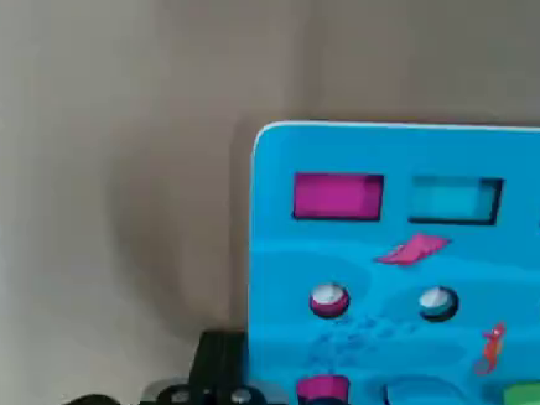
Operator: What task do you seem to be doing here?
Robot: It looks like a shape-sorting task, fitting pieces into the matching holes of a blue board.
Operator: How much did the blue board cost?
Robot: I can't tell the blue board's price from this photo.
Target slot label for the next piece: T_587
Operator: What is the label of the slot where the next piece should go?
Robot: T_587
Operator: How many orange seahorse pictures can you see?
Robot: There is one orange seahorse picture.
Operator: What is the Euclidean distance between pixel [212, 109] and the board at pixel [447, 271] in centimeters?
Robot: Estimated: 8.1 centimetres.
